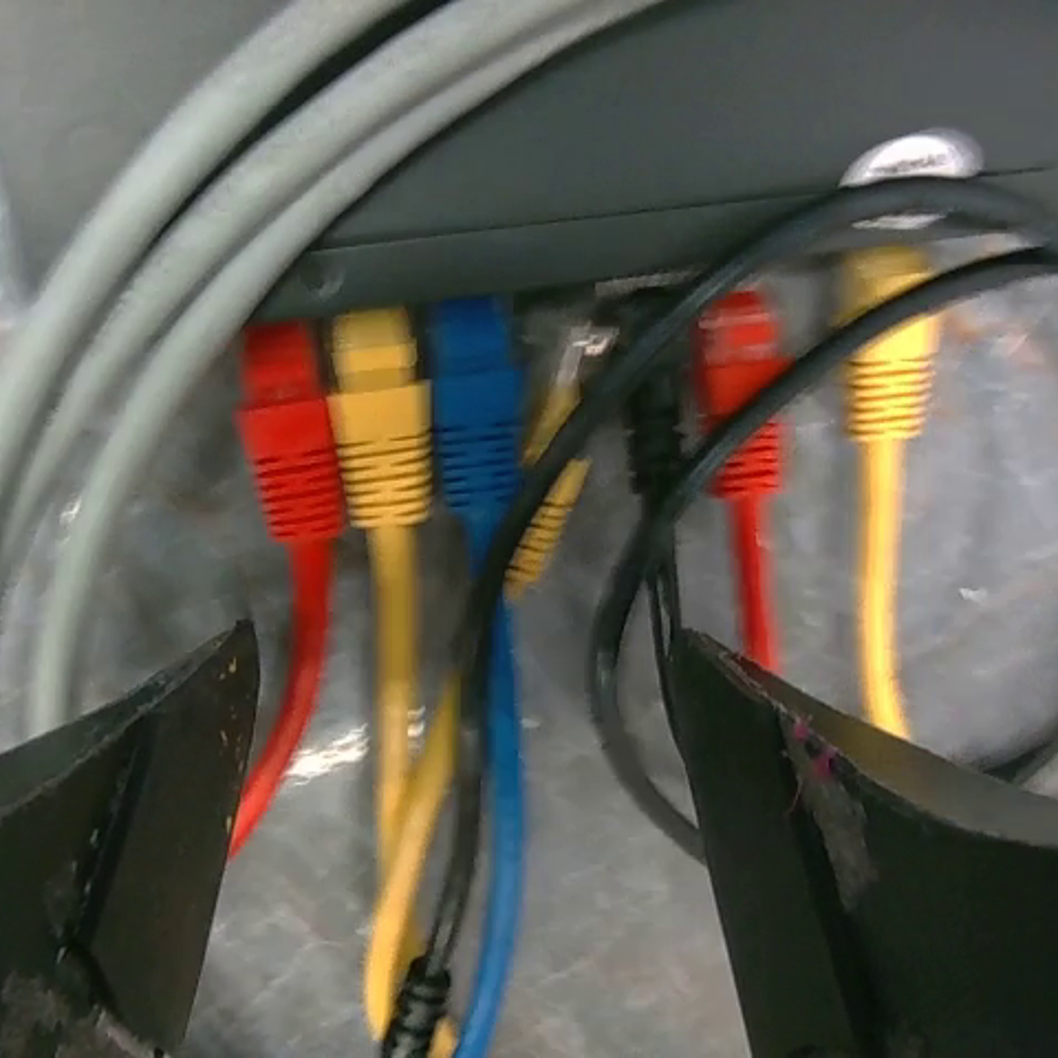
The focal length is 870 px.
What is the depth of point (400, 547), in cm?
13.7
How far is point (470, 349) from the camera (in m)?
0.13
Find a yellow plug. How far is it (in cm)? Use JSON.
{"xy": [891, 373], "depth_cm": 14.4}
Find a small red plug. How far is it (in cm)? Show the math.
Pixel: (285, 419)
Opposite edges: (241, 441), (330, 425)
Size in the image = √((330 − 241)² + (441 − 425)²) = 90 px
Real size ≈ 1.3 cm
Distance = focal length × real size ÷ size in the image = 870 × 1.3 ÷ 90 = 12.6 cm
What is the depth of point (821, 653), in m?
0.18
